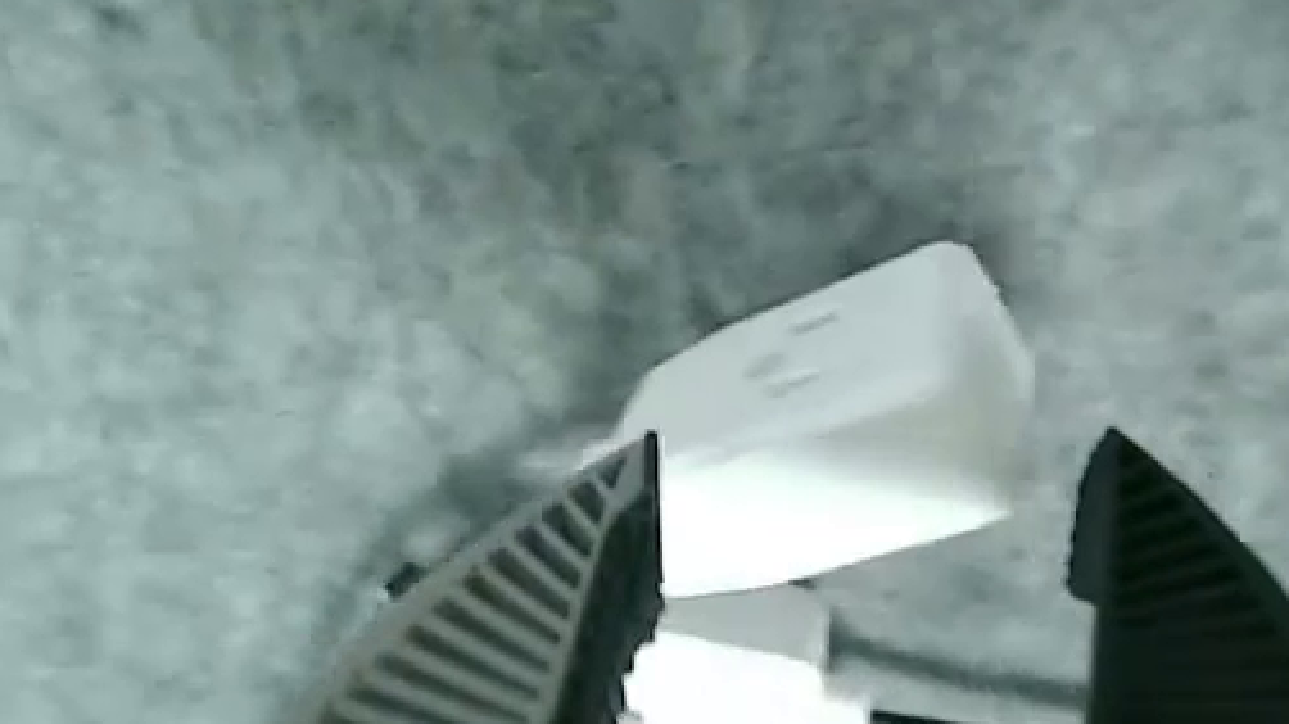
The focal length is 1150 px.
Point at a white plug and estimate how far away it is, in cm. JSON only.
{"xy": [835, 430], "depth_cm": 13.1}
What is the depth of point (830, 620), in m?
0.176
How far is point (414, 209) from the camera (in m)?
0.162
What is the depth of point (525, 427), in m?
0.173
